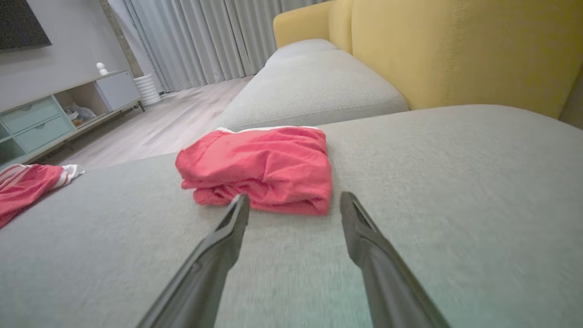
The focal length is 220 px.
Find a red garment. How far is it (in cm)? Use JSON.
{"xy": [268, 164], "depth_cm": 20.0}
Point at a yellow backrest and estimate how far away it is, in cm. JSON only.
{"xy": [462, 51], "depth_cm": 43.4}
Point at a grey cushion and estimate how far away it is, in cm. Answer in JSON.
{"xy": [462, 174], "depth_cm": 21.9}
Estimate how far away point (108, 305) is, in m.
0.17
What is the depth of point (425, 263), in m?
0.15
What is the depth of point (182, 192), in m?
0.28
